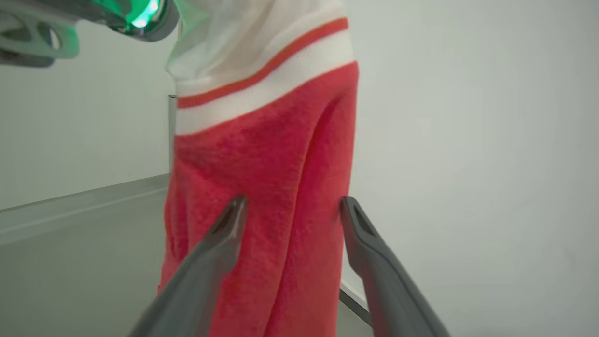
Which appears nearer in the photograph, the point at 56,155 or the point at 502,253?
the point at 502,253

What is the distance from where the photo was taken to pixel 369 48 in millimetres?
530

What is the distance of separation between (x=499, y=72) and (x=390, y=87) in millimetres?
187

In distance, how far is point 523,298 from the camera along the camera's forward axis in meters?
0.400

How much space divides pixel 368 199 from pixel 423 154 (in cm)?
16.8

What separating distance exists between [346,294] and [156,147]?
28.33 inches

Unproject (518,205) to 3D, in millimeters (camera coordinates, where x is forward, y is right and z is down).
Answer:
(394, 383, 64)

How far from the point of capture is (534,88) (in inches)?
14.28

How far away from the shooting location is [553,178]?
0.359 metres

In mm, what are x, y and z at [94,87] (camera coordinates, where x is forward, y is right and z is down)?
(527, -474, -189)

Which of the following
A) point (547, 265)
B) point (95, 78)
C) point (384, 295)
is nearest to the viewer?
point (384, 295)

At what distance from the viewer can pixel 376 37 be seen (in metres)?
0.518

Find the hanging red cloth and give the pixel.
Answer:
[268, 154]

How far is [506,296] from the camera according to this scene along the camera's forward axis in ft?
1.375

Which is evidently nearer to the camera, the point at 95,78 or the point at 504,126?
the point at 504,126

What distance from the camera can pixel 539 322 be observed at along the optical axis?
0.386 meters

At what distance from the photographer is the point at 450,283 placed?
1.596ft

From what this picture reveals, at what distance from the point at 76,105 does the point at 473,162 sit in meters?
0.840
